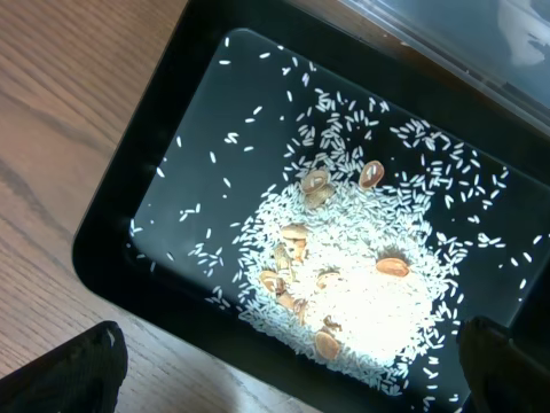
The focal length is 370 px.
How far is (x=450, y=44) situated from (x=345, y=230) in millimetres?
127

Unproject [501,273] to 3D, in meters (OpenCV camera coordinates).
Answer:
(0.144, 0.043, 0.230)

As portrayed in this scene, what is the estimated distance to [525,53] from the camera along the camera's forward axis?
195mm

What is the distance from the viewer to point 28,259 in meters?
0.25

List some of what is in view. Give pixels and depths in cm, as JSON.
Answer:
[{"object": "black tray", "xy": [183, 137], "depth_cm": 23.8}]

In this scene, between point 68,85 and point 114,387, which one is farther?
point 68,85

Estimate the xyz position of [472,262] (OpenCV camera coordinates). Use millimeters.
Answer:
(126, 35, 230)

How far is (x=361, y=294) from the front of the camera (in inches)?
9.16

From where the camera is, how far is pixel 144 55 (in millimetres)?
240

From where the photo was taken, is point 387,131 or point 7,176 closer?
point 387,131

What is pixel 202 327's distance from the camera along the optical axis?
0.22 meters

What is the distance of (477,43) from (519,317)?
6.72 inches

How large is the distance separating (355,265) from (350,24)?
0.15 metres

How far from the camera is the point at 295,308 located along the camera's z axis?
23.5 cm

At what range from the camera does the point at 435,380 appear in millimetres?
237

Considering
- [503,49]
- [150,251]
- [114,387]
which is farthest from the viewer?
[150,251]

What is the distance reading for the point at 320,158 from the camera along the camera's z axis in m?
0.23

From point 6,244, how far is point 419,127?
0.28m
